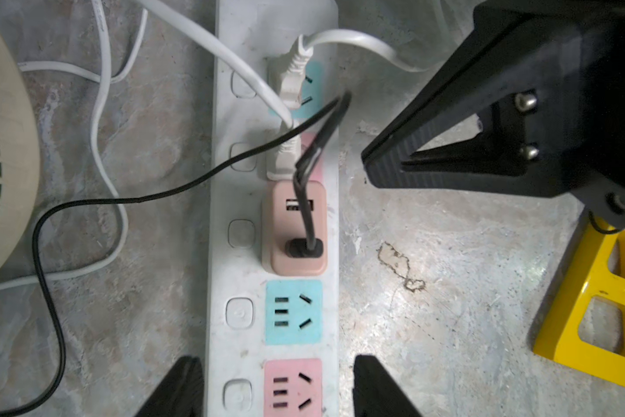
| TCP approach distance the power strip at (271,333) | 5.7 cm. |
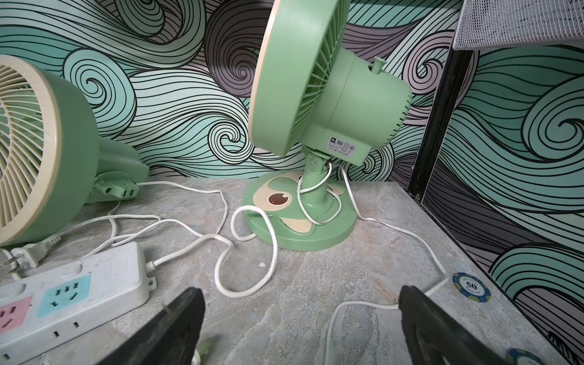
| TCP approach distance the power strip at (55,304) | 7.1 cm. |
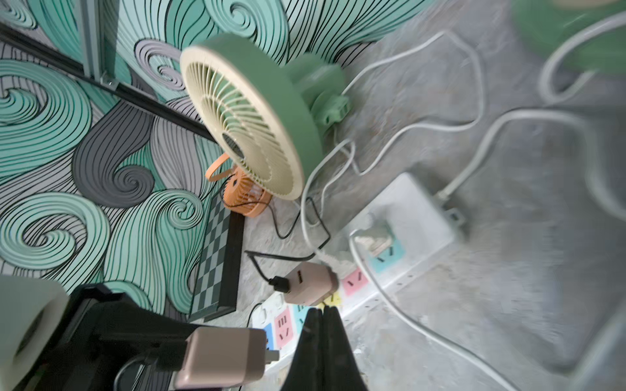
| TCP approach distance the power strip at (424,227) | 10.2 cm. |
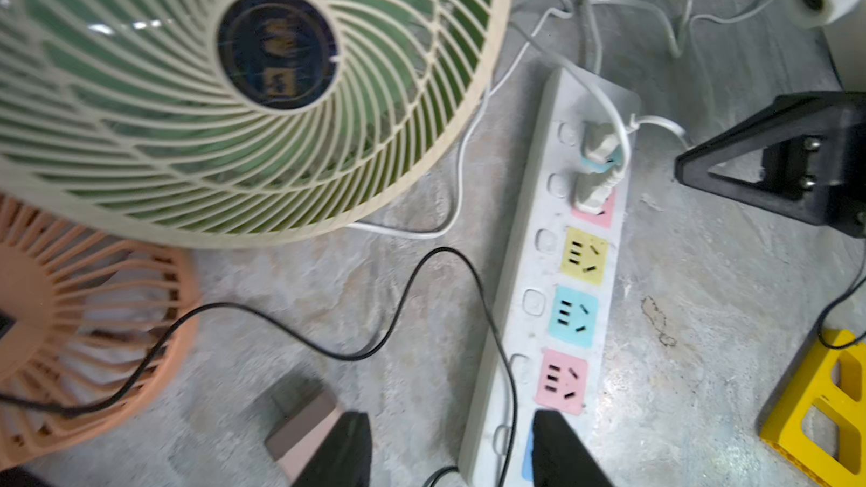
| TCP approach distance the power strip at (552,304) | 13.7 cm. |
